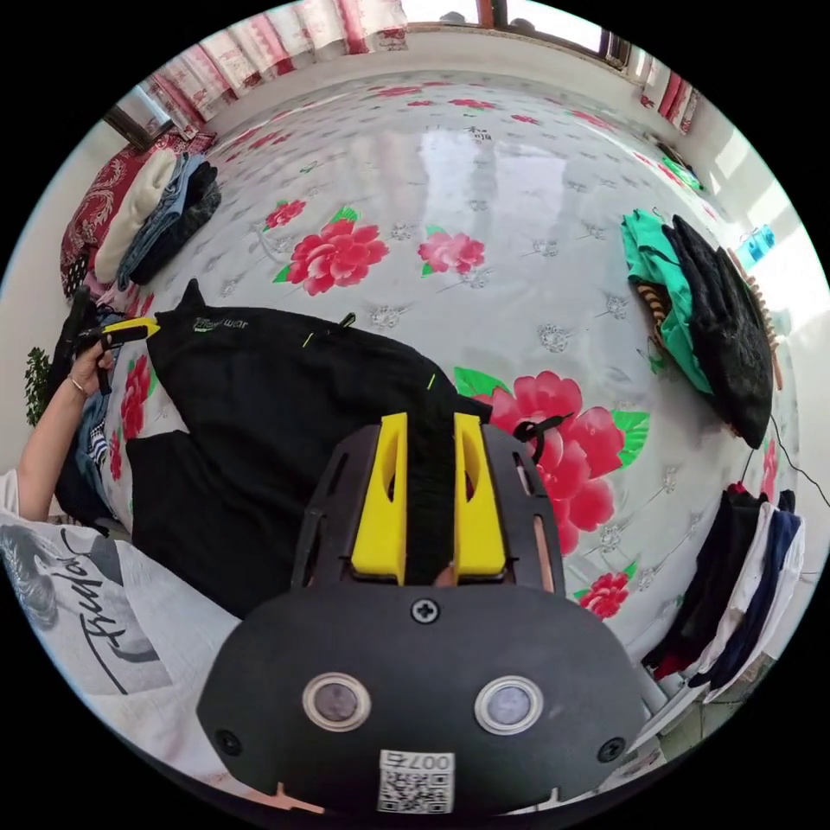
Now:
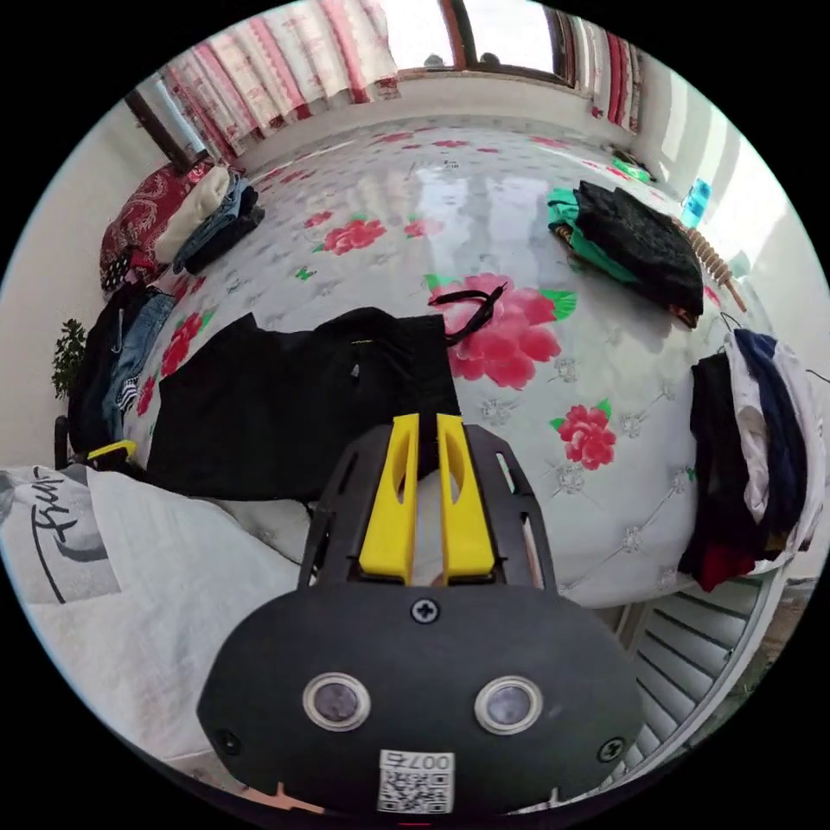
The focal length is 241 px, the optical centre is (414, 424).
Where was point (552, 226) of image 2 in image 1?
[635, 279]
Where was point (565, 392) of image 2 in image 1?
[599, 562]
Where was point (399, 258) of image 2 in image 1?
[410, 318]
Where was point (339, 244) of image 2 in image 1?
[313, 269]
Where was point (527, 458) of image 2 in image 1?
hidden
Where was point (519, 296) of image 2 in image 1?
[585, 425]
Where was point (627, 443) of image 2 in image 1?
[635, 594]
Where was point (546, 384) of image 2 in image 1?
[584, 555]
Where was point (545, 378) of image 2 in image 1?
[585, 549]
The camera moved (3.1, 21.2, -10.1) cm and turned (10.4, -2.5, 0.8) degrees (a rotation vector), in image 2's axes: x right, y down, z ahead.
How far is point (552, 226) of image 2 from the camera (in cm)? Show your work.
Match in image 1: (635, 279)
Lens distortion: too large to triangulate
Depth by eye: about 31.2 cm
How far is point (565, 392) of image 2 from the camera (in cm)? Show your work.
Match in image 1: (599, 562)
Lens distortion: too large to triangulate
Depth by eye: about 25.1 cm
